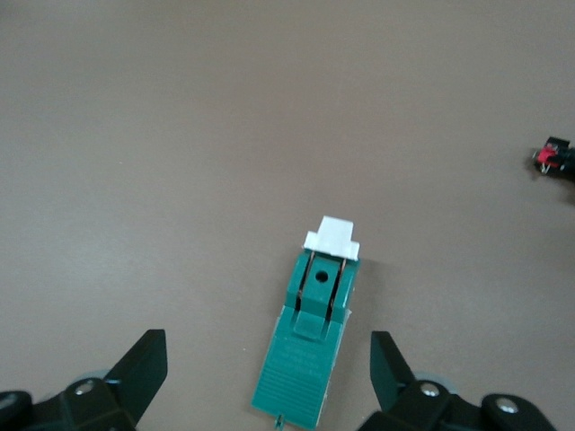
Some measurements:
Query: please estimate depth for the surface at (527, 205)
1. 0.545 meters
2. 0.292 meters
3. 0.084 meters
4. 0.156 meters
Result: 2
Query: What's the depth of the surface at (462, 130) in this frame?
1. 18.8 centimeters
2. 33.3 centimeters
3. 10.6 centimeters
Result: 2
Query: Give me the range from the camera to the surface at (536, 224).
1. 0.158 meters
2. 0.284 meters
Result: 2
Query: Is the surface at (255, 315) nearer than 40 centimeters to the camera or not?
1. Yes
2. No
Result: 1
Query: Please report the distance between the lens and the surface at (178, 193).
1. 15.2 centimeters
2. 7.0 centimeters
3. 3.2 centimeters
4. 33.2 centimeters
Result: 4
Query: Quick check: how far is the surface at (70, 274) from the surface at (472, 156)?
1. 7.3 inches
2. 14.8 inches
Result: 2
